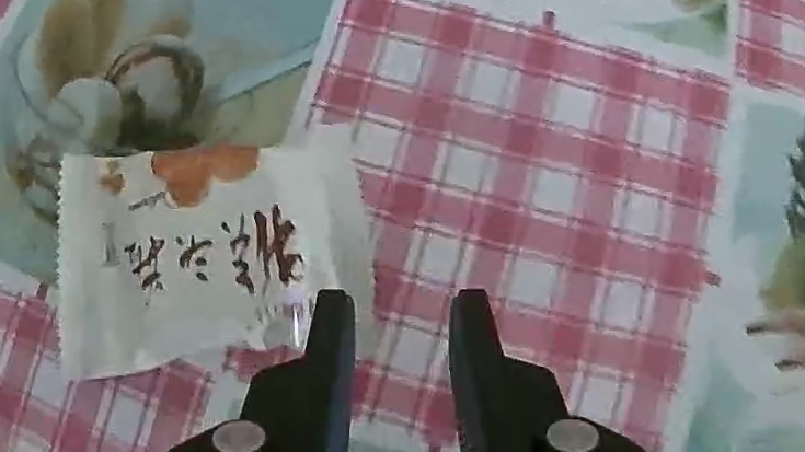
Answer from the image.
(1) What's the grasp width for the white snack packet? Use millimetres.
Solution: approximately 60 millimeters
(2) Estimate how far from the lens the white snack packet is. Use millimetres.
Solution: approximately 181 millimeters
